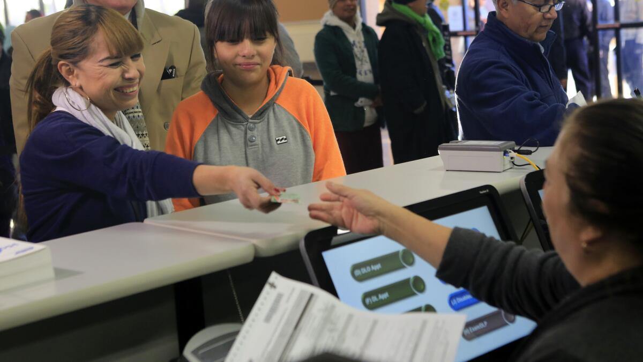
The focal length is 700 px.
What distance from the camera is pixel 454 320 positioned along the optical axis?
103 cm

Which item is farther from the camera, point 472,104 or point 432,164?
point 472,104

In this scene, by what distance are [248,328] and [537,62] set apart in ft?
6.31

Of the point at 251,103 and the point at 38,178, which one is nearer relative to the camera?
the point at 38,178

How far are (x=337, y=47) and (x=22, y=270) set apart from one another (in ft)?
11.0

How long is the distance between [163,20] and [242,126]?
34.6 inches

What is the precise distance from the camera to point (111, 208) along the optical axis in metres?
1.77

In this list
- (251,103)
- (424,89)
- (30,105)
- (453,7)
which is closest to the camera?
(30,105)

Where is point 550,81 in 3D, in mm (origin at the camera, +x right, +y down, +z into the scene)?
(863, -374, 2643)

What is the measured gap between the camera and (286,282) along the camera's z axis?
3.43 feet

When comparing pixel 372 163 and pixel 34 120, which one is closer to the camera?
pixel 34 120

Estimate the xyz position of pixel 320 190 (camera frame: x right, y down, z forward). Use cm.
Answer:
(0, 2, 173)

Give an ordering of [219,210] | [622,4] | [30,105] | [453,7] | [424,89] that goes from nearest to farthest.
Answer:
[219,210]
[30,105]
[424,89]
[622,4]
[453,7]

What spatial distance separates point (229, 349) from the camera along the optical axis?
1225 mm

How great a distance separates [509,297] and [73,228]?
1.10 meters

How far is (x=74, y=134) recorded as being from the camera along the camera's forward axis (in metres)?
1.68

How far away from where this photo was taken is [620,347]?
0.78 metres

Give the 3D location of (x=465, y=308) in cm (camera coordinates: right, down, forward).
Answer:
(28, 25, 135)

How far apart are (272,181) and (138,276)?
1090 mm

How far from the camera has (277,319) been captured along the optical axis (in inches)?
39.6

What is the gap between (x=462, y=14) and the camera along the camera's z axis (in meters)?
6.19

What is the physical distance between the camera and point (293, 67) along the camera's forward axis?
12.6 ft

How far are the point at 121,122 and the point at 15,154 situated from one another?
157 cm
